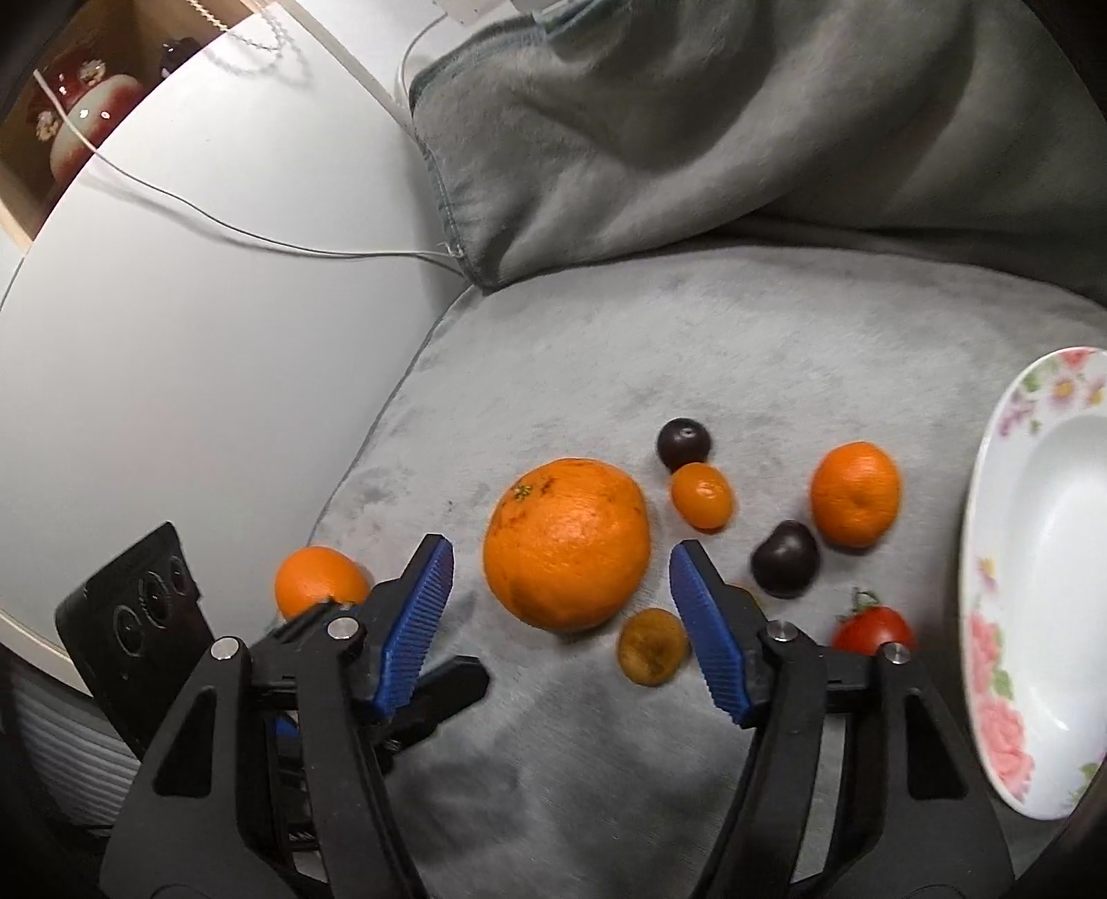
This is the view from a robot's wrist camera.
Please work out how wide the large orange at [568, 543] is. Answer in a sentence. The width across the large orange at [568, 543] works out to 0.064 m.
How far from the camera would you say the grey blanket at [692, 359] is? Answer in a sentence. The photo places the grey blanket at [692, 359] at a depth of 0.213 m.
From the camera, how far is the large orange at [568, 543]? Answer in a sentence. The large orange at [568, 543] appears at a camera distance of 0.143 m.
